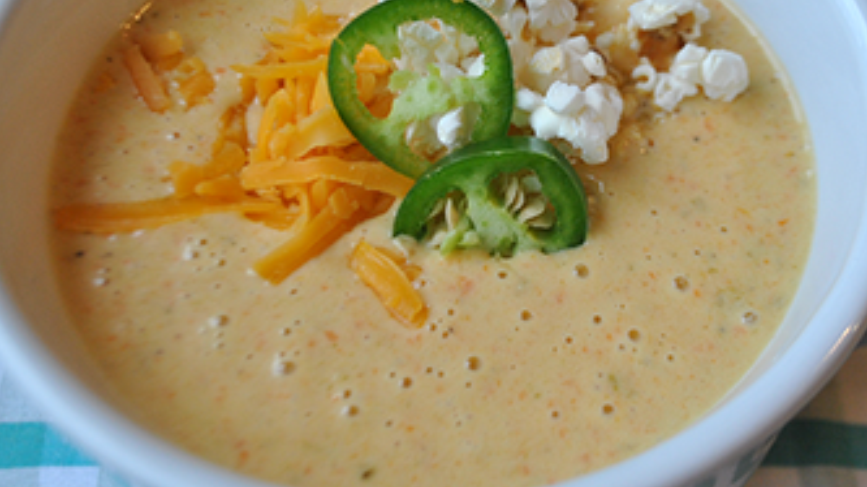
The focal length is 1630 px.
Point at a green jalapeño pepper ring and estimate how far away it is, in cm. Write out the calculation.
Location: (498, 199)
Endpoints: (399, 207), (584, 194)
Apparent size = √((584 − 399)² + (207 − 194)²) = 185 px
Actual size ≈ 2.7 cm
Distance from the camera = focal length × actual size ÷ apparent size = 1630 × 2.7 ÷ 185 = 23.8 cm
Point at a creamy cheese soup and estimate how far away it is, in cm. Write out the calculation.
Location: (485, 316)
Endpoints: (58, 238), (808, 243)
Apparent size = √((808 − 58)² + (243 − 238)²) = 750 px
Actual size ≈ 11.0 cm
Distance from the camera = focal length × actual size ÷ apparent size = 1630 × 11.0 ÷ 750 = 23.9 cm
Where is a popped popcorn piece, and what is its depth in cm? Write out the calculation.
Location: (693, 76)
Endpoints: (636, 84), (745, 69)
Apparent size = √((745 − 636)² + (84 − 69)²) = 110 px
Actual size ≈ 1.8 cm
Distance from the camera = focal length × actual size ÷ apparent size = 1630 × 1.8 ÷ 110 = 26.7 cm
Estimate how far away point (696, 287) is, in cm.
24.2
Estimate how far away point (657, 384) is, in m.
0.231
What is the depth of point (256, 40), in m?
0.268
